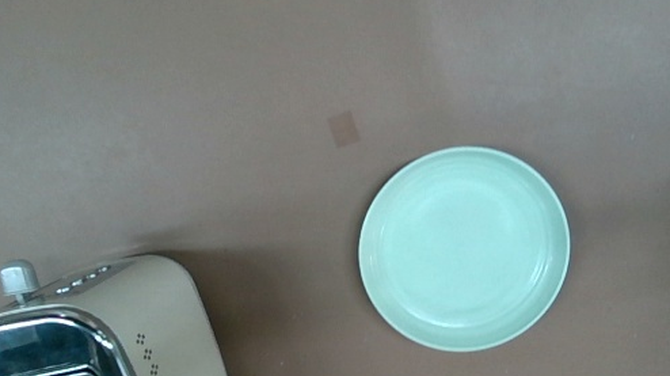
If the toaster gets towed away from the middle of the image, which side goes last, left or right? Right.
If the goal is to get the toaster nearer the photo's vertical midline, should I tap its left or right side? Left.
